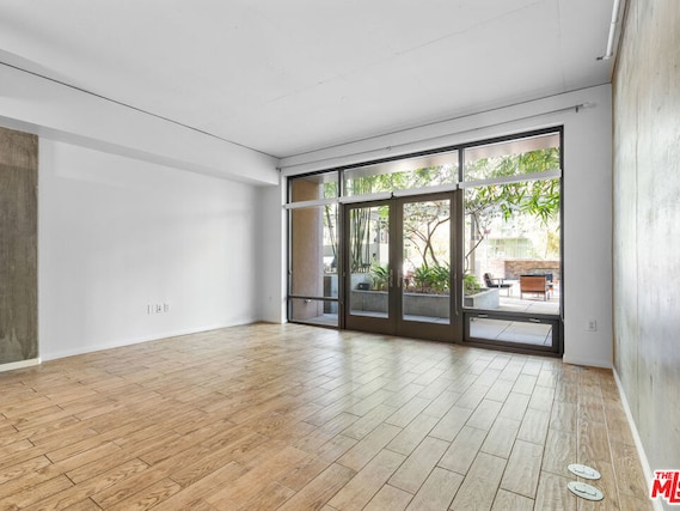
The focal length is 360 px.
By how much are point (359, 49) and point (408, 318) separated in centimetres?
390

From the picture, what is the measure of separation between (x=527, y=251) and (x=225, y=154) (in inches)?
192

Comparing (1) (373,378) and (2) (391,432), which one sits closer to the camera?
(2) (391,432)

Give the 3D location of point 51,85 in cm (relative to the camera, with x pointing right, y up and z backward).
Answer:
(-328, 193, -396)

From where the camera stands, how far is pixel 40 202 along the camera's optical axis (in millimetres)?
4289

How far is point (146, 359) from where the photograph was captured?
4.44 m

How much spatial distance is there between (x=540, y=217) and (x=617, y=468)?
10.9 feet

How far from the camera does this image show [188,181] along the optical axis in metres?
6.08

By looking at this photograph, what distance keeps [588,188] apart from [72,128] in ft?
20.1

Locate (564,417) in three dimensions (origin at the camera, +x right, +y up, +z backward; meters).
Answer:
(1.76, -1.27, -2.92)

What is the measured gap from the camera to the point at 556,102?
4.54m

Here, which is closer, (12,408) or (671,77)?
(671,77)

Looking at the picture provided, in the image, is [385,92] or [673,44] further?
[385,92]

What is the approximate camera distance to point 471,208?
5357mm

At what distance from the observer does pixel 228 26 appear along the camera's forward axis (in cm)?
314

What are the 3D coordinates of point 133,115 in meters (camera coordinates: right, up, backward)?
(-2.80, 1.89, -4.75)

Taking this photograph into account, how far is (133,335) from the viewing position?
5257mm

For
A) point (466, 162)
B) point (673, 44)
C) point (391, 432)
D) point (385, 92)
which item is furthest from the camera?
point (466, 162)

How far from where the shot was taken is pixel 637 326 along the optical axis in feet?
8.29

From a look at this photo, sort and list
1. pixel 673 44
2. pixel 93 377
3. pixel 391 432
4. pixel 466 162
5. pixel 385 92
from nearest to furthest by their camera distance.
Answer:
pixel 673 44
pixel 391 432
pixel 93 377
pixel 385 92
pixel 466 162

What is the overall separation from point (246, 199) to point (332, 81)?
11.8 ft

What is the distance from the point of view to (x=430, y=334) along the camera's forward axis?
5588 mm

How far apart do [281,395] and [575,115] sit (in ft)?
15.1
